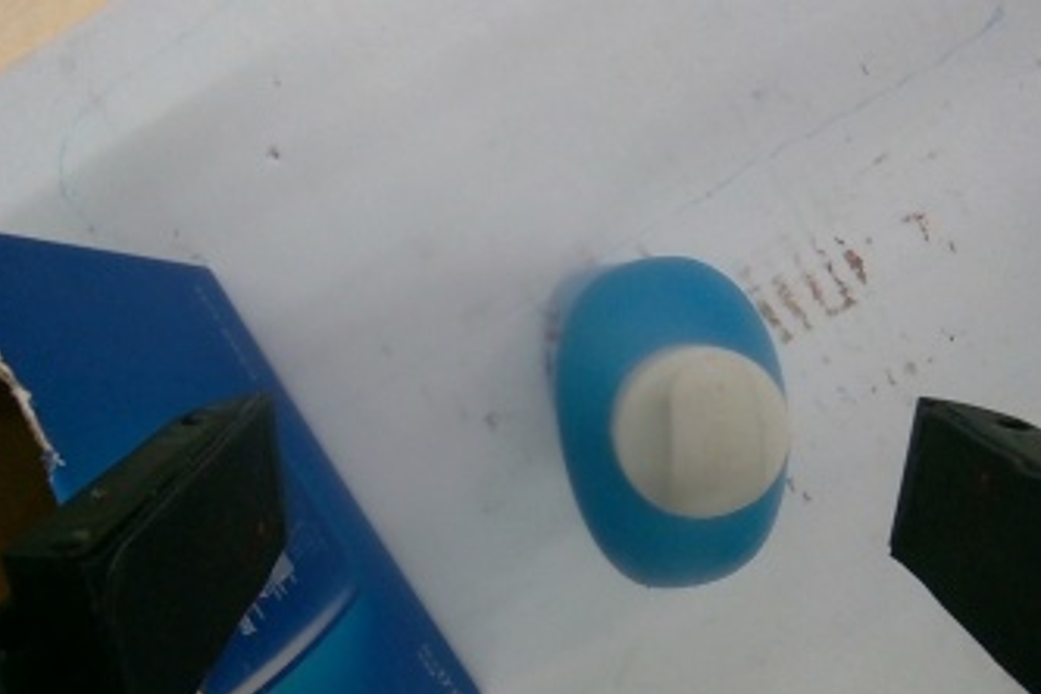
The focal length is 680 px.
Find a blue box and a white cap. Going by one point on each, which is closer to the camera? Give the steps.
Blue box: at (107, 332), depth ≈ 20.8 cm
White cap: at (701, 426), depth ≈ 11.8 cm
Depths: 11.8 < 20.8
Answer: white cap
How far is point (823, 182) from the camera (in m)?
0.327
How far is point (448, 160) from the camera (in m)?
0.308
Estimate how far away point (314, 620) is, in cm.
23.1
